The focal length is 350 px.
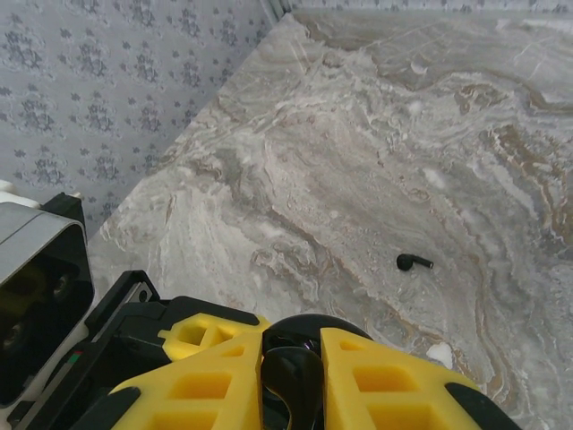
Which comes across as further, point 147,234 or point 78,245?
point 147,234

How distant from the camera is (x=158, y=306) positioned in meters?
0.147

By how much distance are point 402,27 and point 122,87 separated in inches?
18.07

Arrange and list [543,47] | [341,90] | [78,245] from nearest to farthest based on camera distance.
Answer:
[78,245] → [543,47] → [341,90]

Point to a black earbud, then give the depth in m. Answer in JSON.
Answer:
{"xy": [300, 381], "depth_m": 0.085}

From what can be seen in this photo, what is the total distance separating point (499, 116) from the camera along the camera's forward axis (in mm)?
380

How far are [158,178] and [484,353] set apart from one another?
20.24 inches

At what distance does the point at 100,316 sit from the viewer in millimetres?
150

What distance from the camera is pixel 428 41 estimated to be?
0.484 metres

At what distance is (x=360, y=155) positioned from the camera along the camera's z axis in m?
0.431

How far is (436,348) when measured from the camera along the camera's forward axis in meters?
0.293

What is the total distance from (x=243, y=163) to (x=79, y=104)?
0.925 ft

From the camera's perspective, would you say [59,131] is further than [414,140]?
Yes

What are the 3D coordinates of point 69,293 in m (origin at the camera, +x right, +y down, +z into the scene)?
(-0.070, 0.025, 0.111)

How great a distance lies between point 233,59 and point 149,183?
31.7cm

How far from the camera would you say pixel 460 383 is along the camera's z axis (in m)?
0.063

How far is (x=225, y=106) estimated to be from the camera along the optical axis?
61.2 cm

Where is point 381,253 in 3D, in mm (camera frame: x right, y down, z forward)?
(96, 38, 356)
